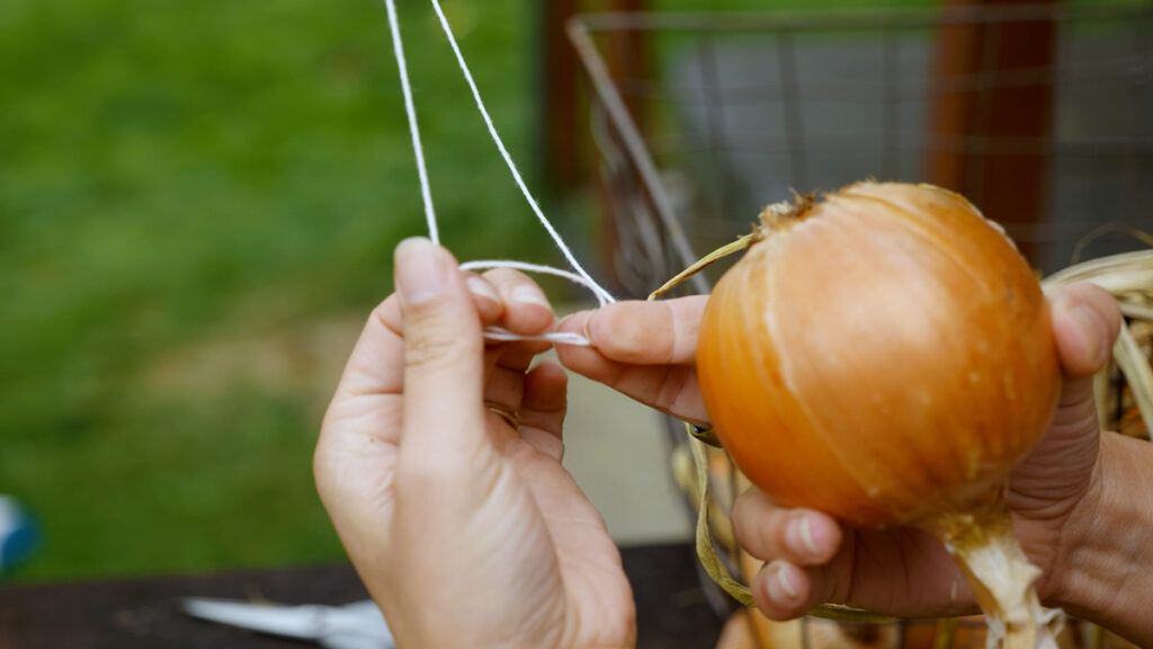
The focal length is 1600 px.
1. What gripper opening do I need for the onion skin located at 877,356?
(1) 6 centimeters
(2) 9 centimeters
2
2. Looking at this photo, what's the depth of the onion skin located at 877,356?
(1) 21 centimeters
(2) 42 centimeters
2
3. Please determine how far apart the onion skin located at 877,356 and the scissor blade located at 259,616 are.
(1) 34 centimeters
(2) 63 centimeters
1
